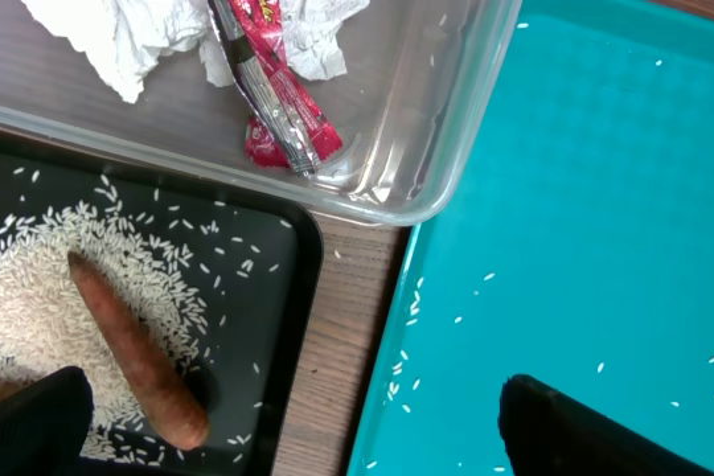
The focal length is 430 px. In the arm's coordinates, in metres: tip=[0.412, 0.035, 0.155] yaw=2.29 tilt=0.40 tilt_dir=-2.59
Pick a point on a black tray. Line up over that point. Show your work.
Black tray: at (269, 291)
Going straight down, the gripper lands at: (277, 279)
Gap right in the picture ~ -0.005 m
Gap up in the picture ~ -0.007 m
Picture right, in the arm's axes = (cos(yaw), sin(yaw)) = (cos(2.29), sin(2.29)) = (-0.659, 0.752)
Picture up, in the arm's axes = (-sin(yaw), cos(yaw)) = (-0.752, -0.659)
Move = gap right * picture right + gap up * picture up = -0.005 * (-0.659, 0.752) + (-0.007) * (-0.752, -0.659) = (0.009, 0.001) m
New position = tip + move = (0.412, 0.035) + (0.009, 0.001) = (0.421, 0.036) m
Distance to move = sqrt(0.009**2 + 0.001**2) = 0.009 m
Lined up before moving (within 0.02 m)? 0.009 < 0.02, so yes
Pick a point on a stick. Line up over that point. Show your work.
Stick: at (138, 351)
Going straight down, the gripper lands at: (277, 279)
Gap right in the picture ~ -0.076 m
Gap up in the picture ~ -0.036 m
Picture right, in the arm's axes = (cos(yaw), sin(yaw)) = (cos(2.29), sin(2.29)) = (-0.659, 0.752)
Picture up, in the arm's axes = (-sin(yaw), cos(yaw)) = (-0.752, -0.659)
Move = gap right * picture right + gap up * picture up = -0.076 * (-0.659, 0.752) + (-0.036) * (-0.752, -0.659) = (0.077, -0.033) m
New position = tip + move = (0.412, 0.035) + (0.077, -0.033) = (0.489, 0.002) m
Distance to move = sqrt(0.077**2 + (-0.033)**2) = 0.084 m
Lined up before moving (within 0.02 m)? 0.084 >= 0.02, so no
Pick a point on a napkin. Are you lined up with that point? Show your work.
Napkin: at (124, 32)
Going straight down, the gripper lands at: (277, 279)
Gap right in the picture ~ -0.073 m
Gap up in the picture ~ 0.121 m
Picture right, in the arm's axes = (cos(yaw), sin(yaw)) = (cos(2.29), sin(2.29)) = (-0.659, 0.752)
Picture up, in the arm's axes = (-sin(yaw), cos(yaw)) = (-0.752, -0.659)
Move = gap right * picture right + gap up * picture up = -0.073 * (-0.659, 0.752) + 0.121 * (-0.752, -0.659) = (-0.043, -0.135) m
New position = tip + move = (0.412, 0.035) + (-0.043, -0.135) = (0.369, -0.100) m
Distance to move = sqrt((-0.043)**2 + (-0.135)**2) = 0.142 m
Lined up (within 0.02 m)? 0.142 >= 0.02, so no
